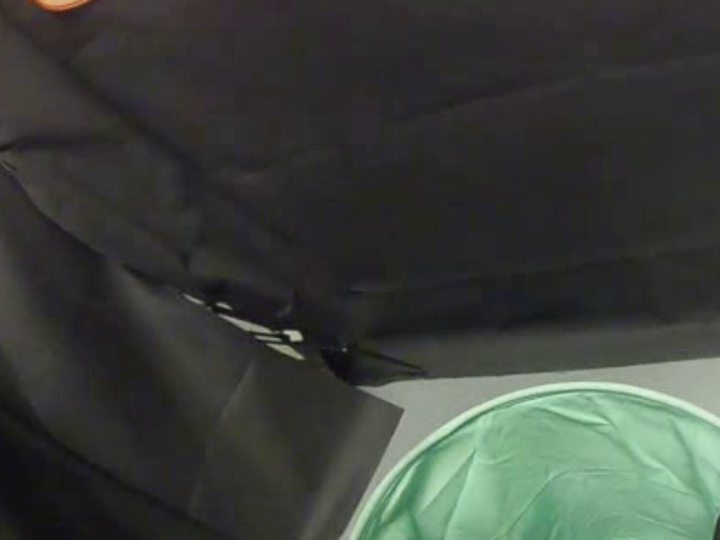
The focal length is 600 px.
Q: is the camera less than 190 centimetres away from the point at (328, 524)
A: Yes
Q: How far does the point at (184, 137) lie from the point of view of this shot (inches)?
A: About 32.1 inches
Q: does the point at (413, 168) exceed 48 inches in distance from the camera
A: No
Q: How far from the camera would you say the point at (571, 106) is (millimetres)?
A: About 654 millimetres
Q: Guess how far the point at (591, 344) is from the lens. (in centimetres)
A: About 100.8 centimetres
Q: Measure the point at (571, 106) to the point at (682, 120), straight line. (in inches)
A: About 5.3 inches
